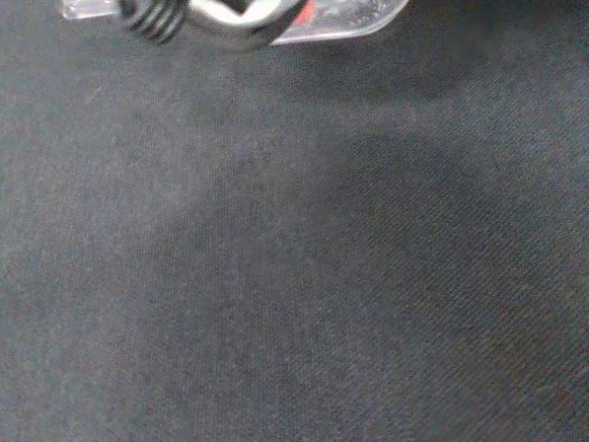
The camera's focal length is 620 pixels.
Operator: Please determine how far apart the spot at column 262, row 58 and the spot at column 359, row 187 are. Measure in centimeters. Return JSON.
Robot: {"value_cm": 5.3}
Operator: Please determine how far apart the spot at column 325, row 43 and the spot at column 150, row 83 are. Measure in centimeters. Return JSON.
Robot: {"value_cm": 4.9}
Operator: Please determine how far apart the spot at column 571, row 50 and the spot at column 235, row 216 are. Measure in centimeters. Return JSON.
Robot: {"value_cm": 8.0}
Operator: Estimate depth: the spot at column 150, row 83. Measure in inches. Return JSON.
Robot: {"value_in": 6.7}
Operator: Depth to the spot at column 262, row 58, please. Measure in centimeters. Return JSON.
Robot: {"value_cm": 16.2}
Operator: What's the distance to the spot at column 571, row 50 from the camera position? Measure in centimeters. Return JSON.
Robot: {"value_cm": 13.4}
